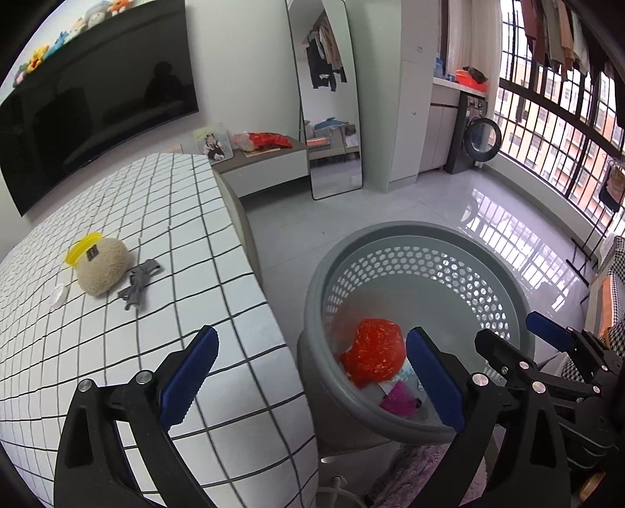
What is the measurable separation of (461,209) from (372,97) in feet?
3.403

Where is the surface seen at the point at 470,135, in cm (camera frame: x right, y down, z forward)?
(144.0, -114.9, 161.2)

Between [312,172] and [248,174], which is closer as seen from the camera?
[248,174]

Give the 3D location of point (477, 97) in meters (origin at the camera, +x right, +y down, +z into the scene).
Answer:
(1.547, -1.530, 1.437)

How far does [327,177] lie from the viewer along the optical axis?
61.30 inches

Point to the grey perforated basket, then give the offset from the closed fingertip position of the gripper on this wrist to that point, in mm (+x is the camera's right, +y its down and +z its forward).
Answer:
(414, 235), offset (138, -70, 171)

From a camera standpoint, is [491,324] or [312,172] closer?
[491,324]

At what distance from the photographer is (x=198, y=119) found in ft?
3.586

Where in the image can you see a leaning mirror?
[332,117]

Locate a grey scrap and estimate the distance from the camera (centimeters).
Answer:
[139, 283], 19.2 centimeters

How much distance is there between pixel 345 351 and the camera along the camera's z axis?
39.5cm

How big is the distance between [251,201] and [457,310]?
59.56 inches

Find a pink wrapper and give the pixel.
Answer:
(399, 403)

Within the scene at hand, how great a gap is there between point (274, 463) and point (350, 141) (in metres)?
1.708

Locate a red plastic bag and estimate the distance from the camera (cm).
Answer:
[375, 352], 35.9 cm

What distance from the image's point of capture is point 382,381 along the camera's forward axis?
37.3 centimetres

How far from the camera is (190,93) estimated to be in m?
0.930

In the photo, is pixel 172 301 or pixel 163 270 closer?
pixel 172 301

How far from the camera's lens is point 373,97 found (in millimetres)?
1260

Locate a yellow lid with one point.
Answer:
(79,248)

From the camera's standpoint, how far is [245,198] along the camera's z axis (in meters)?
1.622

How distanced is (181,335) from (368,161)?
174.0 centimetres

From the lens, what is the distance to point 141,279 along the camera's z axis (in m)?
0.197
